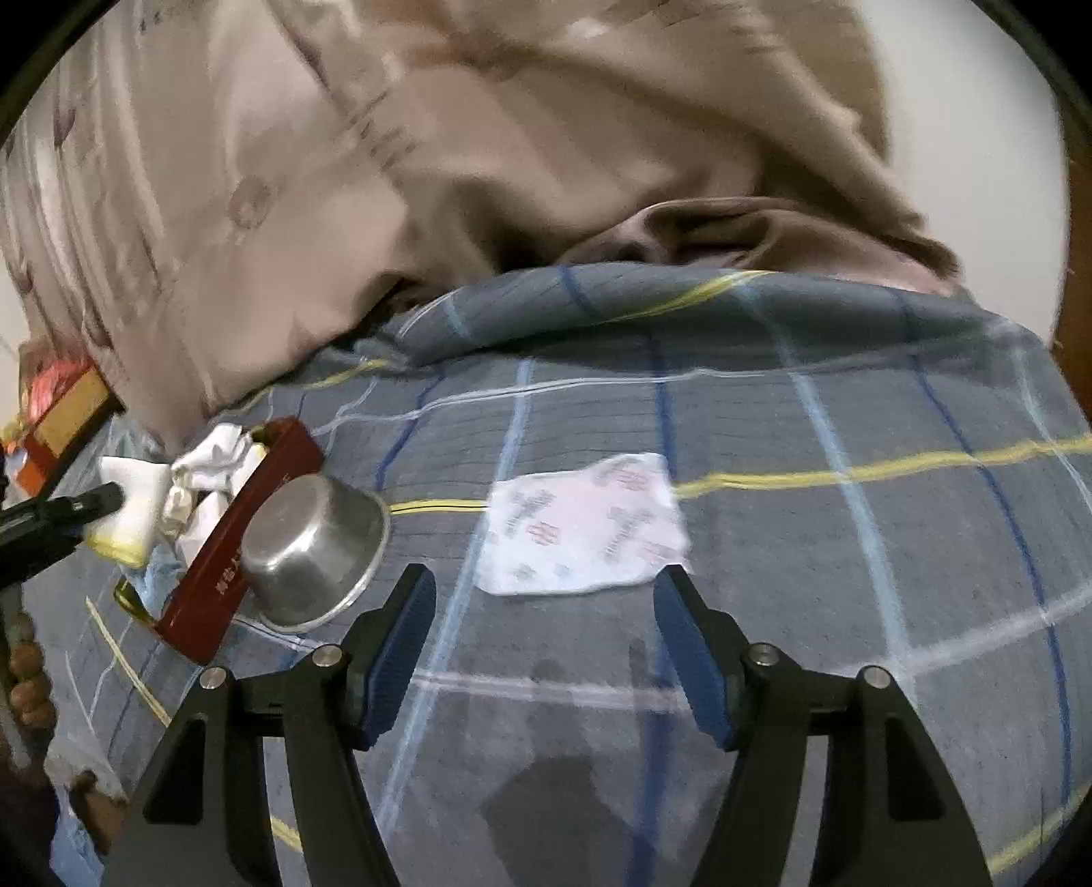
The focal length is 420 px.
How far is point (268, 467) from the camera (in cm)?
29.5
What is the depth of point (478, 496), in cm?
26.0
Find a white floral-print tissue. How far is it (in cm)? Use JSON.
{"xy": [605, 525], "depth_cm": 20.4}
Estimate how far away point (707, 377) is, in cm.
27.8
